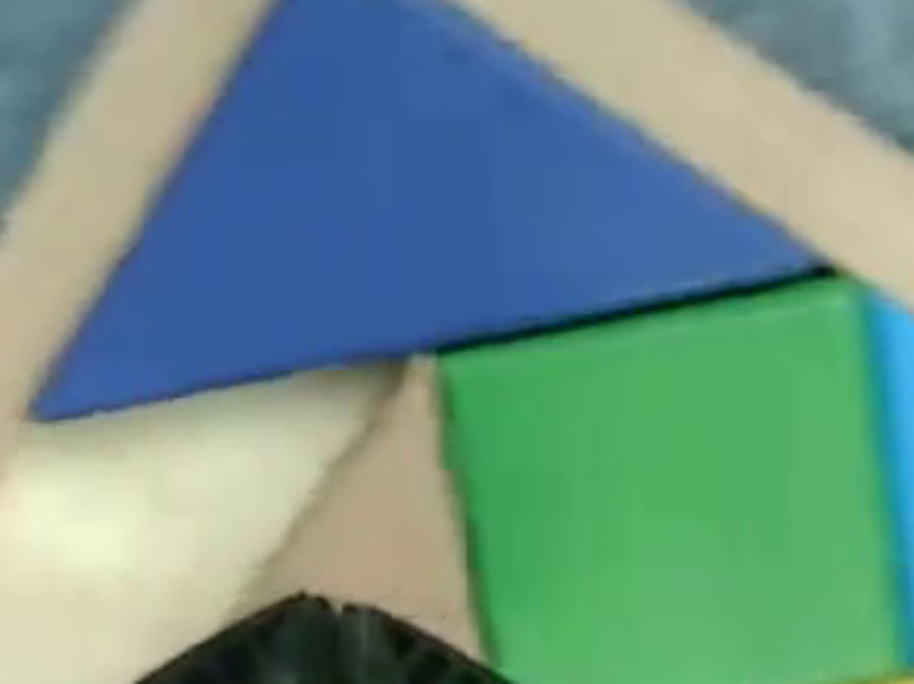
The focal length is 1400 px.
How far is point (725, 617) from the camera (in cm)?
12.0
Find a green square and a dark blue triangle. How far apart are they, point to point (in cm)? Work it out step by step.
Green square: pixel (673, 480), depth ≈ 11.8 cm
Dark blue triangle: pixel (387, 191), depth ≈ 11.3 cm
Offset across the image ≈ 3.4 cm
Depth offset = 11.8 − 11.3 = 0.5 cm
Distance = √(offset across the image² + depth offset²) = √(3.4² + 0.5²) = 3.4 cm
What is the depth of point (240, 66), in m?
0.11
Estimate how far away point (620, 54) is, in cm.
11.1
